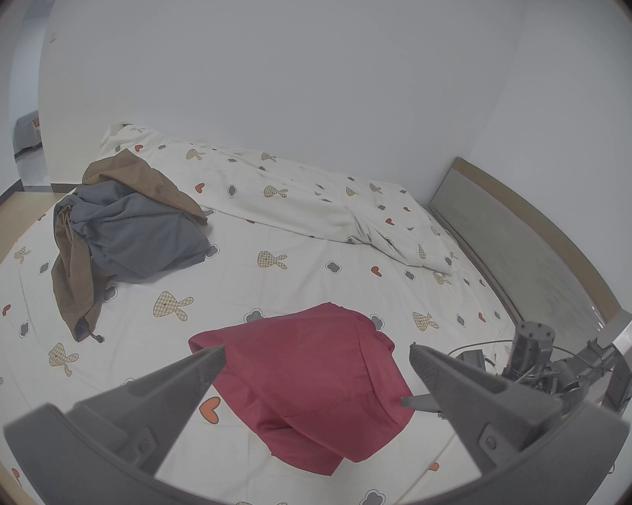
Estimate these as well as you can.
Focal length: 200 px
Let me know the depth of pixel x=237, y=380. [centimeters] Leave out the unit. 21.6
Along the viewing direction, how far away is pixel x=257, y=341? [centimeters] Leave out the unit. 23.9
Say how much deeper pixel x=418, y=168 sits than pixel x=248, y=78. [centimeters] Leave out the unit. 41.5
